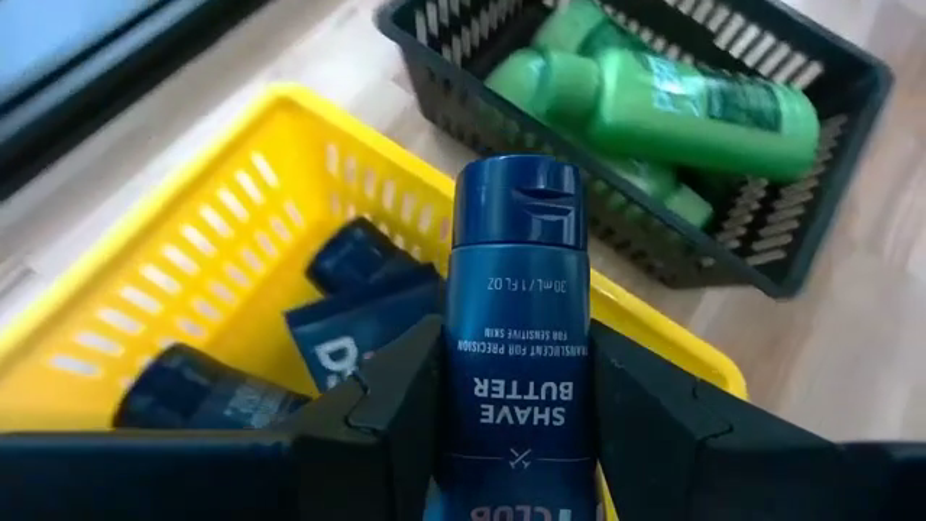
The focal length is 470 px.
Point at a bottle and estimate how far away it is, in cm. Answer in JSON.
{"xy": [515, 468], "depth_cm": 8.2}
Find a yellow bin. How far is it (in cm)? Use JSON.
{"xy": [191, 277], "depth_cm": 13.6}
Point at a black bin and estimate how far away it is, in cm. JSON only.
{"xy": [747, 36], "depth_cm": 18.6}
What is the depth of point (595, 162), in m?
0.145
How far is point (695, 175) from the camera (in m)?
0.187
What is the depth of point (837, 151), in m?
0.161
